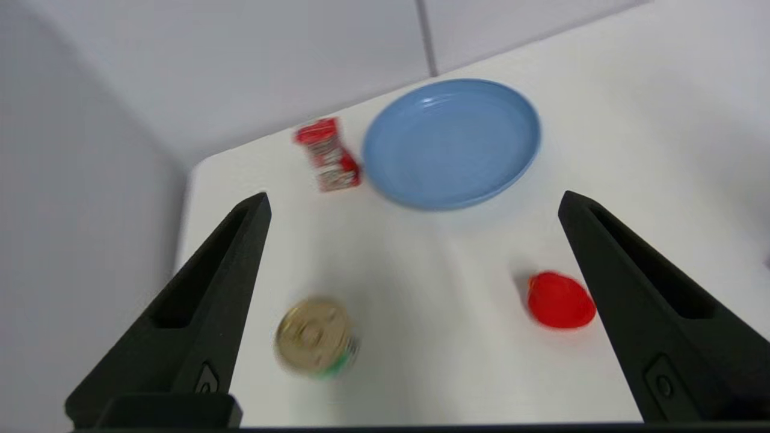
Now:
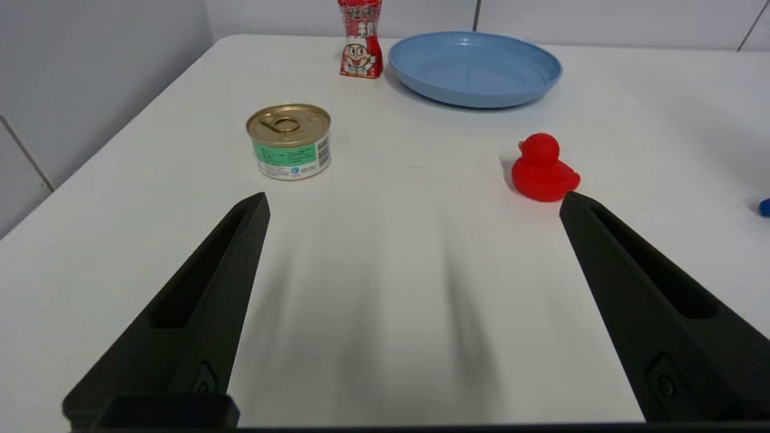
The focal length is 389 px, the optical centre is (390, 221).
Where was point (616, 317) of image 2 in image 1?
on the gripper
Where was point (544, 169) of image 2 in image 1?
[558, 302]
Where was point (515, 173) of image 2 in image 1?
[531, 307]
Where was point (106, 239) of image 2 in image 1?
out of view
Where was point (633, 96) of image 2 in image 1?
[619, 114]
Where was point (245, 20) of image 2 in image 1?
[209, 144]
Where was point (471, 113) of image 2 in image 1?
[466, 210]
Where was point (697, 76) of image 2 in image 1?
[679, 50]
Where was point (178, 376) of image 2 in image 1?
on the gripper
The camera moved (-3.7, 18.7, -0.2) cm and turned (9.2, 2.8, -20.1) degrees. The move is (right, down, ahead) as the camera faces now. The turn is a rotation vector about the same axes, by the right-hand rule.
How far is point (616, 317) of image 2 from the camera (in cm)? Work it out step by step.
In image 1: it moves with the camera, so can't triangulate
Depth: about 9.2 cm
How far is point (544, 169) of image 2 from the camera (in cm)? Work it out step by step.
In image 1: (558, 302)
Lens distortion: small
With the camera's turn undone = (558, 302) rotated by (-9.2, -2.8, 20.1) degrees = (495, 420)
Disparity in y = 420 - 169 = 251 px
Pixels from centre = 420 - 221 = 199 px
Depth = (focal length * move down - pixels from centre * move ahead) / disparity = (389 * 18.7 - 199 * (-0.2)) / 251 = (7274.3 - (-39.8)) / 251 = 7314.1 / 251 = 29.1 cm
